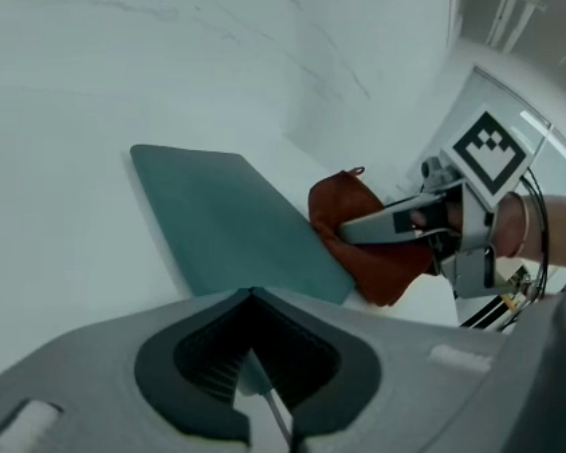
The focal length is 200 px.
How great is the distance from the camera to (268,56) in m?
0.349

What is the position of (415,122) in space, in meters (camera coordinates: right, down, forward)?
(1.340, -0.963, 1.682)

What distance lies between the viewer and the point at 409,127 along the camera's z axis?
1681 millimetres

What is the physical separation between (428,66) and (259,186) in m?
1.906

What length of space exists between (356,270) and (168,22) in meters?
0.430

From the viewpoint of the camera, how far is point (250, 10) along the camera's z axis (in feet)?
0.785

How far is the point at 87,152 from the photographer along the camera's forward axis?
0.434 feet

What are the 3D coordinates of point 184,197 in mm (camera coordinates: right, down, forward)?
(-82, -22, 155)

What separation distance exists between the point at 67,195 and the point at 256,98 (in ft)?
1.441

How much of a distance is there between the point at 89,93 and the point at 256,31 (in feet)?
1.080

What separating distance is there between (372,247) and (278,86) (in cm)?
44.7

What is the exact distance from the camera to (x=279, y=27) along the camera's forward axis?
303 mm

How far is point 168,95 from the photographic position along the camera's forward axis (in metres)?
0.275

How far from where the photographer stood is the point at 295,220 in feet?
0.739

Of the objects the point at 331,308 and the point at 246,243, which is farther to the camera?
the point at 246,243

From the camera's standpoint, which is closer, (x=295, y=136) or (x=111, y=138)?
(x=111, y=138)

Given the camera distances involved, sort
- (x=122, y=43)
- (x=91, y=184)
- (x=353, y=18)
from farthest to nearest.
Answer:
(x=353, y=18)
(x=122, y=43)
(x=91, y=184)

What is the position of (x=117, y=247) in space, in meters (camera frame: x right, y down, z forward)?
(-0.109, 0.018, 0.111)

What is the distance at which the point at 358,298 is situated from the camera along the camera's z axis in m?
0.223

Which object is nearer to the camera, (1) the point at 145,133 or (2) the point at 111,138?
(2) the point at 111,138

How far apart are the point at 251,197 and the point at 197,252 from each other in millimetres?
84

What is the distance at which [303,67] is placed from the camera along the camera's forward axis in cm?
43.5

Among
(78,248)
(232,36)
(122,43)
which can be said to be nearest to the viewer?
(78,248)
